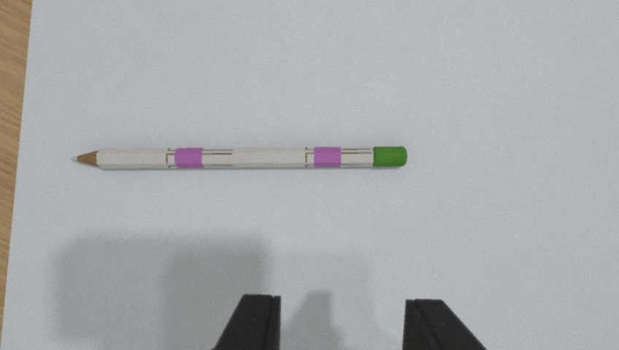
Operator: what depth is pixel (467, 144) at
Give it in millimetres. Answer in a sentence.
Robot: From the viewpoint of this photo, pixel (467, 144) is 174 mm away.
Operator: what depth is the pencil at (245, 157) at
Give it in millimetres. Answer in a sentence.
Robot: From the viewpoint of this photo, the pencil at (245, 157) is 167 mm away.
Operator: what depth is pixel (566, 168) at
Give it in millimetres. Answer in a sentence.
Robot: From the viewpoint of this photo, pixel (566, 168) is 175 mm away.
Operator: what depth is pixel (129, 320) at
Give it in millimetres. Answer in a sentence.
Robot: From the viewpoint of this photo, pixel (129, 320) is 181 mm away.
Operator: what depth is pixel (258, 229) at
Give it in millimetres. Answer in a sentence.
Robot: From the viewpoint of this photo, pixel (258, 229) is 177 mm away.
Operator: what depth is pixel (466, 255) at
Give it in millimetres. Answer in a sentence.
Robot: From the viewpoint of this photo, pixel (466, 255) is 179 mm away.
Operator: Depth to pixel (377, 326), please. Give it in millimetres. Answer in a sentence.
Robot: From where the picture was taken, pixel (377, 326) is about 182 mm away.
